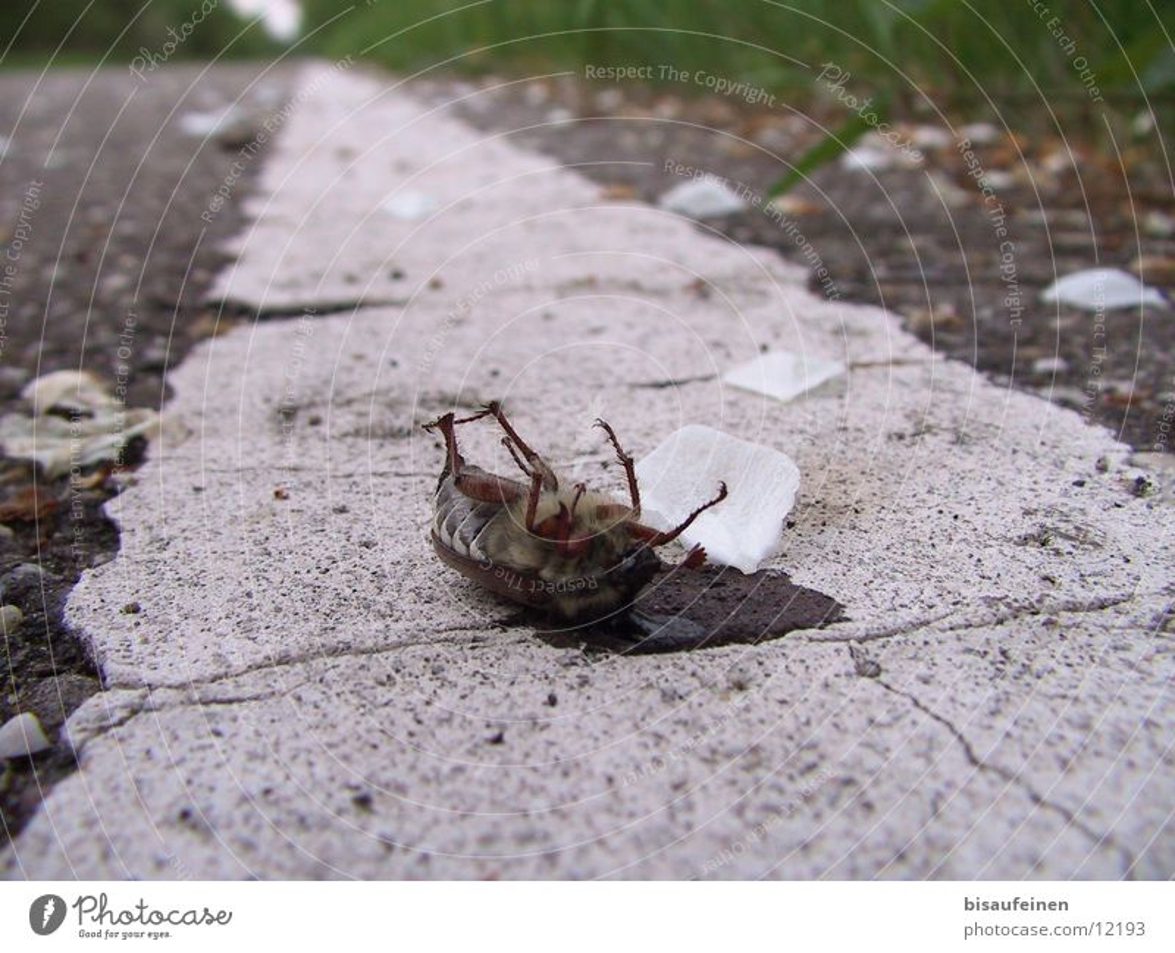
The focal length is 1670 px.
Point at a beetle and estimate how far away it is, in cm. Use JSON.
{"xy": [547, 530], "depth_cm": 16.5}
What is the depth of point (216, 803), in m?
0.150
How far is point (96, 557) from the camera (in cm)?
19.2
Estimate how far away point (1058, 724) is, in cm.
15.4
